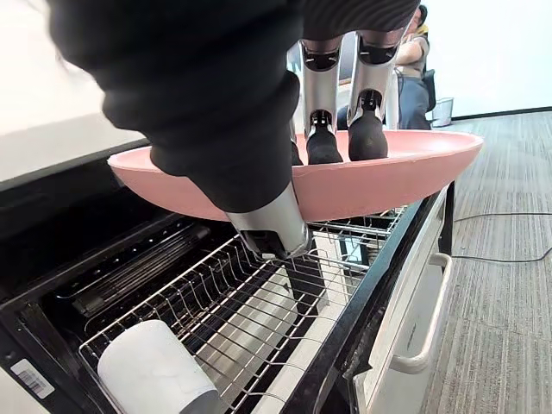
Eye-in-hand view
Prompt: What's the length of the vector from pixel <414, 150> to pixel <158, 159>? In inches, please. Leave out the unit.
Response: 6.8

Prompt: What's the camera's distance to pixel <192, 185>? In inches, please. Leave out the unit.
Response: 3.7

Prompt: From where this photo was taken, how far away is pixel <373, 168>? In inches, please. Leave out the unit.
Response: 3.1

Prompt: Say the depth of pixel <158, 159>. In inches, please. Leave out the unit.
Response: 2.5

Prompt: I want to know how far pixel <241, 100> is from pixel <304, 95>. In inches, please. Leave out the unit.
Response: 4.1

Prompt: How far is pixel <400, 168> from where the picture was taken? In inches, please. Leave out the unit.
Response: 3.2

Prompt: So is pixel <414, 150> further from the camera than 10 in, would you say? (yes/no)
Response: No

